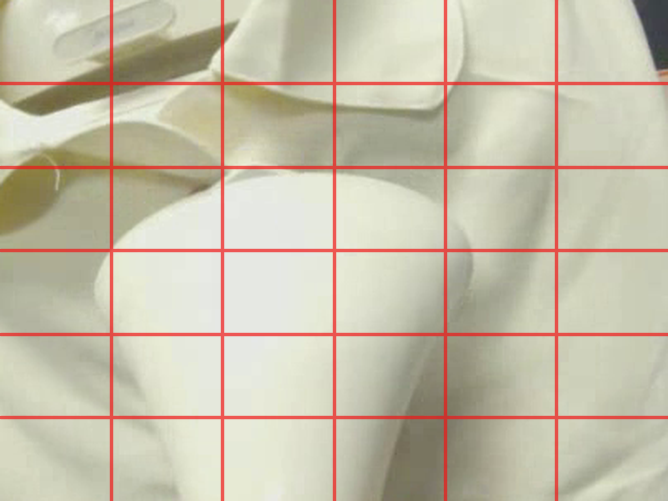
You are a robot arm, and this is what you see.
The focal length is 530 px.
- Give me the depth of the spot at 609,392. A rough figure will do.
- 19 cm.
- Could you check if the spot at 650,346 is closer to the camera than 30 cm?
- Yes.
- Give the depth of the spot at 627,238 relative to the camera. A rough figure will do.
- 19 cm.
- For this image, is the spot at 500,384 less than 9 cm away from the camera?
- No.
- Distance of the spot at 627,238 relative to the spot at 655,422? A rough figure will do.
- 9 cm.
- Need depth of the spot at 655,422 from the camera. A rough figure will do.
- 19 cm.
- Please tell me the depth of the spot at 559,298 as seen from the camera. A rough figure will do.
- 19 cm.
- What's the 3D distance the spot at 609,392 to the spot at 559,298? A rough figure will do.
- 5 cm.
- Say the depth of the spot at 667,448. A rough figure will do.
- 19 cm.
